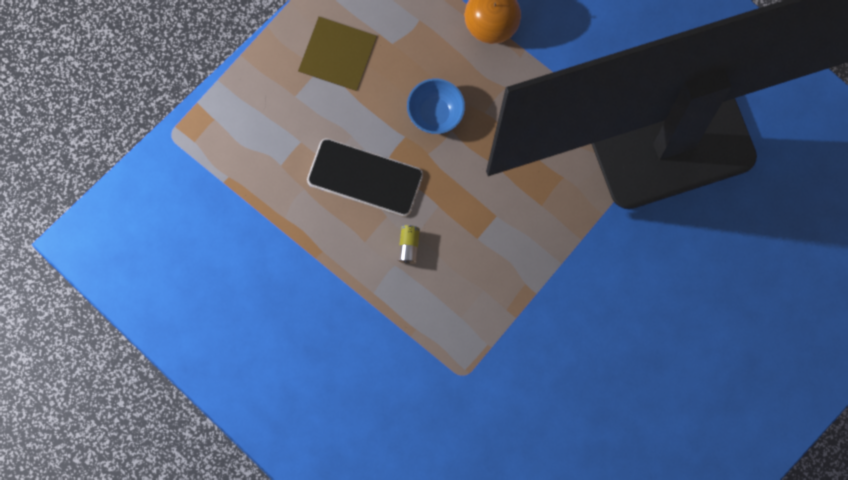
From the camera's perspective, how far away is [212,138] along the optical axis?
267.4 centimetres

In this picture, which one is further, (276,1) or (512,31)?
(276,1)

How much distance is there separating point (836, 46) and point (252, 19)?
1295mm

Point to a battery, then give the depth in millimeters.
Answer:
(408, 244), 2619 millimeters

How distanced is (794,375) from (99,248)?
986 millimetres

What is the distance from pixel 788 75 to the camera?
2574mm

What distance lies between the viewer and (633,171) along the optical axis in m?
2.67

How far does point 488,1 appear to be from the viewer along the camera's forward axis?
2.66m

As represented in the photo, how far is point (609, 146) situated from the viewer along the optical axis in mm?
2681

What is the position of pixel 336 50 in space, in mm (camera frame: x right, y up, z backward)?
(-126, 273, -2711)

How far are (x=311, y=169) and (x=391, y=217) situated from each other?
13.2 centimetres

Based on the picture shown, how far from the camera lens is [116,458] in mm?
3255

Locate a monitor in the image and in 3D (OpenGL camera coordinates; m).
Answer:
[669,100], at (0.325, 0.185, -2.491)

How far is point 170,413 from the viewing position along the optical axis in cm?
327.7

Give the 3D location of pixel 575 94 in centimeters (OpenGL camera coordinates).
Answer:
(18.7, 17.9, -231.6)

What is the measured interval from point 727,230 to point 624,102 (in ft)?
1.11

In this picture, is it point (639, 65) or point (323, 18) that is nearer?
point (639, 65)

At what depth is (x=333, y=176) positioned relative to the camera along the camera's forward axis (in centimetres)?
265.8

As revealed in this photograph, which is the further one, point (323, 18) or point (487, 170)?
point (323, 18)
